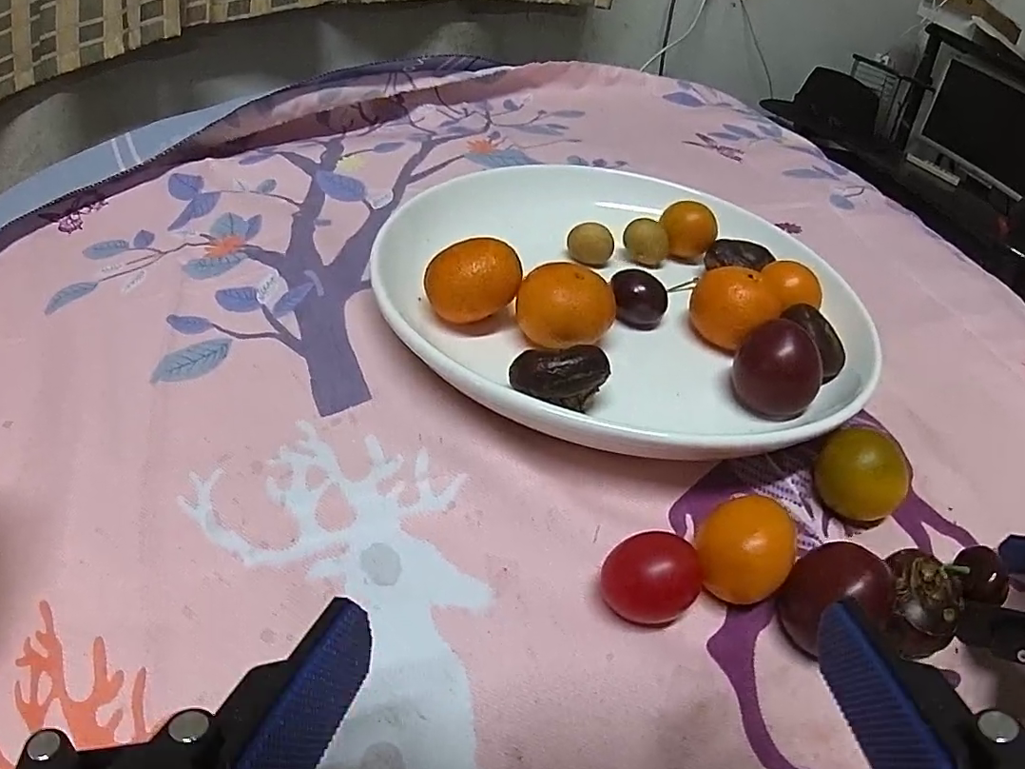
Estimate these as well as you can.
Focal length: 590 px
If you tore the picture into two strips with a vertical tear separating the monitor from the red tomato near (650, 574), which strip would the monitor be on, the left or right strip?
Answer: Right.
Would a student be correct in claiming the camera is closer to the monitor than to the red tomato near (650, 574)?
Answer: No.
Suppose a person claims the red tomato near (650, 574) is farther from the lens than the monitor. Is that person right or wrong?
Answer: Wrong.
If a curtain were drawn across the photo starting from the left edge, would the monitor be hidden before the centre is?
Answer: No.
